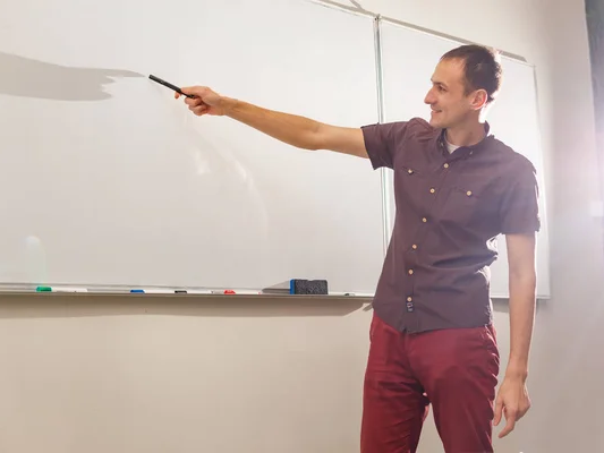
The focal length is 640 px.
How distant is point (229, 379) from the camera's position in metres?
1.89

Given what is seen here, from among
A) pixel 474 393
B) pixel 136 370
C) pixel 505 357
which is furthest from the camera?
pixel 505 357

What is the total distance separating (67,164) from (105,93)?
0.23 m

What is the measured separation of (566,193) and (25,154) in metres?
2.25

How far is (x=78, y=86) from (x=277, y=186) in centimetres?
65

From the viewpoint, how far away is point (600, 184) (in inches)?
117

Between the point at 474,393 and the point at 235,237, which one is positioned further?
the point at 235,237

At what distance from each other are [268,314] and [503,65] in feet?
5.01

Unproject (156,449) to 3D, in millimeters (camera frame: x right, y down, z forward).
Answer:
(-395, 606, 1758)

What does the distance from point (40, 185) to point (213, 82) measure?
0.60 meters

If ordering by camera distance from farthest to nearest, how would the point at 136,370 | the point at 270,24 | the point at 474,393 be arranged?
the point at 270,24, the point at 136,370, the point at 474,393

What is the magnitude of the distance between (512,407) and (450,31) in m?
1.70

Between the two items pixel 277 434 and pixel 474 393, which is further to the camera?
pixel 277 434

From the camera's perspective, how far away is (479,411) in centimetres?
140

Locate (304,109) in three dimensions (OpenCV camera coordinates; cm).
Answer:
(1, -39, 212)

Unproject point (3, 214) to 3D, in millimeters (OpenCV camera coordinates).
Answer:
(-735, -29, 1599)

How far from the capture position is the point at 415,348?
143cm

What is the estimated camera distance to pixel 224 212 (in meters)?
1.93

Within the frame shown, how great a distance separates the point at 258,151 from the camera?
2.02m

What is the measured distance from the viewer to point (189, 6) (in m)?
1.93

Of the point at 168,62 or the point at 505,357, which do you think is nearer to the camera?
the point at 168,62

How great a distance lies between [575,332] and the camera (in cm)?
277

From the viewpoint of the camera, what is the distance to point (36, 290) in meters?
1.60
